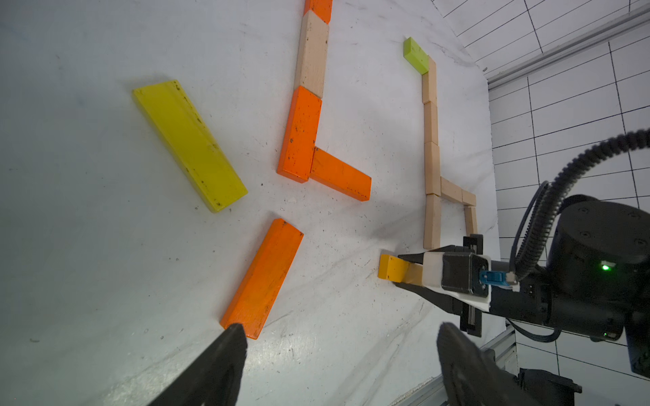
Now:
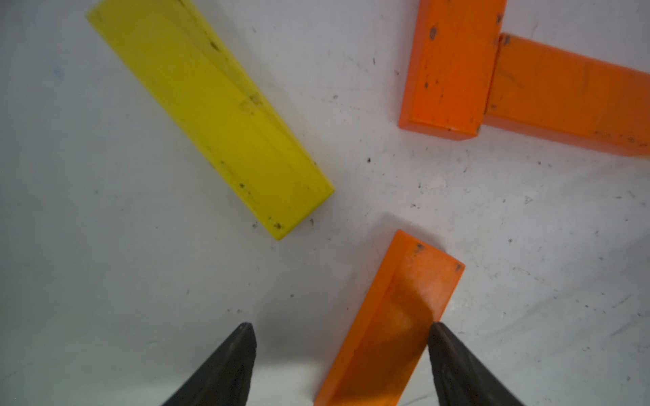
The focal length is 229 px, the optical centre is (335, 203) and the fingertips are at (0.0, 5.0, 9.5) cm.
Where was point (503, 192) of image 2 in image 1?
[319, 208]
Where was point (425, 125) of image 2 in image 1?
[288, 172]
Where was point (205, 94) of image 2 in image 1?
[191, 138]
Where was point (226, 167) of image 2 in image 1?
[195, 171]
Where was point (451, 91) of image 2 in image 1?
[297, 162]
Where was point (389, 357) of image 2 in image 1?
[269, 278]
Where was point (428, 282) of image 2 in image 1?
[288, 240]
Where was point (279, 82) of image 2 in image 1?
[221, 141]
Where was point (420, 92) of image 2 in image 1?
[286, 160]
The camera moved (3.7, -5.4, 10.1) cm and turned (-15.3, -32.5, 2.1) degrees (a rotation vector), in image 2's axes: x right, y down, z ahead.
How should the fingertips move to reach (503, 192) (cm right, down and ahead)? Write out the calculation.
Match in image 1: (319, 208)
Lens distortion: small
Without the rotation = (319, 208) rotated by (15.3, 32.5, -2.1) degrees = (461, 138)
Parallax in y = 138 − 192 = -54 px
Pixels from centre = 138 − 203 = -65 px
Depth = (focal length × move down − pixels from centre × move ahead) ÷ parallax = (229 × (-5.4) − (-65) × 10.1) ÷ (-54) = (-1236.6 − (-656.5)) ÷ (-54) = -580.1 ÷ (-54) = 10.7 cm
Right of the camera = (x − centre x) × depth ÷ focal length = (503 − 335) × 10.7 ÷ 229 = 7.8 cm
Down from the camera = (y − centre y) × depth ÷ focal length = (192 − 203) × 10.7 ÷ 229 = -0.5 cm
From the fingertips = (right, down, depth) − fingertips = (7.8, -0.5, 10.7) − (0.0, 5.0, 9.5) = (7.8, -5.5, 1.2) cm
Between the fingers? no
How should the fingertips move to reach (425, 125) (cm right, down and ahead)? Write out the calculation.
Match in image 1: (288, 172)
Lens distortion: small
Without the rotation = (288, 172) rotated by (15.3, 32.5, -2.1) degrees = (422, 100)
Parallax in y = 100 − 125 = -25 px
Pixels from centre = 100 − 203 = -103 px
Depth = (focal length × move down − pixels from centre × move ahead) ÷ parallax = (229 × (-5.4) − (-103) × 10.1) ÷ (-25) = (-1236.6 − (-1040.3)) ÷ (-25) = -196.3 ÷ (-25) = 7.9 cm
Right of the camera = (x − centre x) × depth ÷ focal length = (425 − 335) × 7.9 ÷ 229 = 3.1 cm
Down from the camera = (y − centre y) × depth ÷ focal length = (125 − 203) × 7.9 ÷ 229 = -2.7 cm
From the fingertips = (right, down, depth) − fingertips = (3.1, -2.7, 7.9) − (0.0, 5.0, 9.5) = (3.1, -7.7, -1.6) cm
Between the fingers? no
